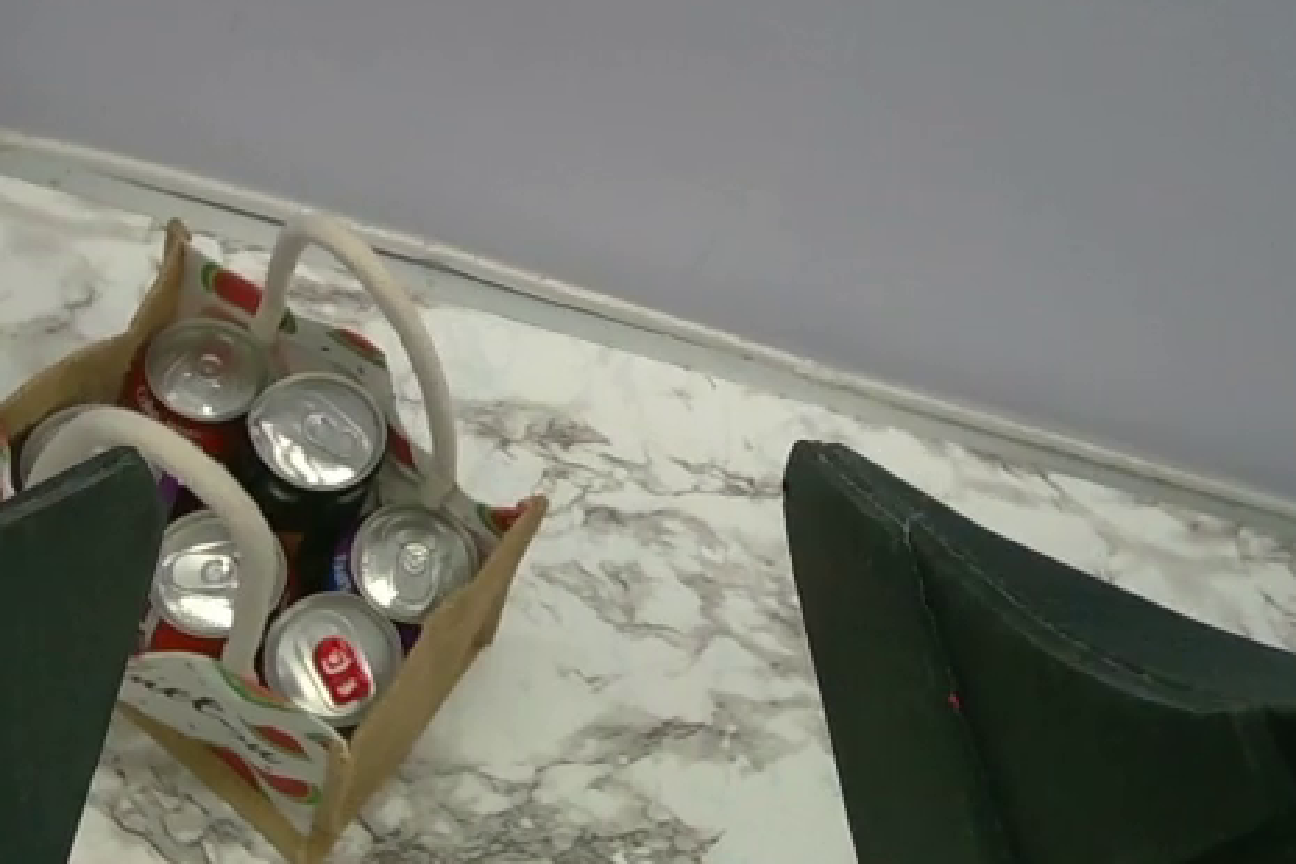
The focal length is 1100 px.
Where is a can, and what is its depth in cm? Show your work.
Position in the image: (330, 659)
Endpoints: (295, 703), (367, 603)
Size in the image = sqrt((367 - 295)^2 + (703 - 603)^2) = 123 px
Physical size: about 4.5 cm
Depth = focal length * physical size / size in the image = 1100 * 4.5 / 123 = 40.2 cm
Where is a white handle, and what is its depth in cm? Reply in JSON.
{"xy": [224, 497], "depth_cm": 30.4}
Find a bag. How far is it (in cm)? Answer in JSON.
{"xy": [280, 765], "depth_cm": 42.8}
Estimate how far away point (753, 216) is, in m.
0.66
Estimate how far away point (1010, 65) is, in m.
0.56
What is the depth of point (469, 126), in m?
0.63
